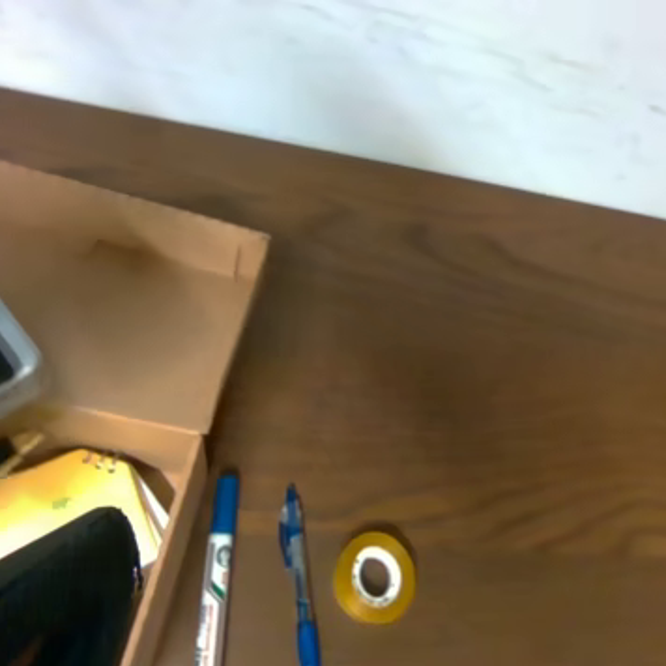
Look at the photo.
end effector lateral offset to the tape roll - 3.2 cm left
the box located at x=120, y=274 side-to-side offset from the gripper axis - 19.9 cm left
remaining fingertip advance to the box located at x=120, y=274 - 30.3 cm
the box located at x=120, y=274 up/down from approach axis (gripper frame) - 5.7 cm down
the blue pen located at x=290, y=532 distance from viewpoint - 41.4 cm
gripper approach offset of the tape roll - 21.5 cm
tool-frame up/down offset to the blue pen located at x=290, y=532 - 22.4 cm down
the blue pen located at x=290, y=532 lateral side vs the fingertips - left
